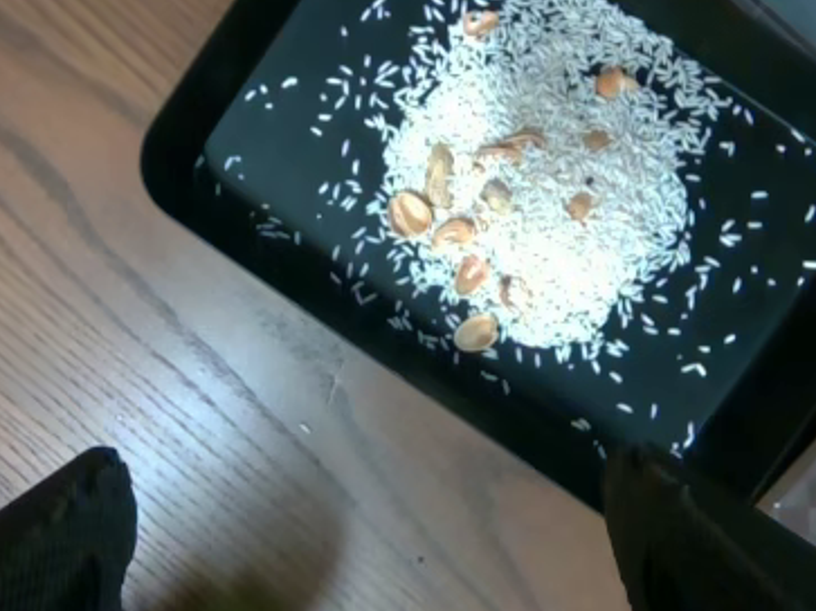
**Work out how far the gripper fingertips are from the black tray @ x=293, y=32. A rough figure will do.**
The fingertips are 25cm from the black tray @ x=293, y=32.

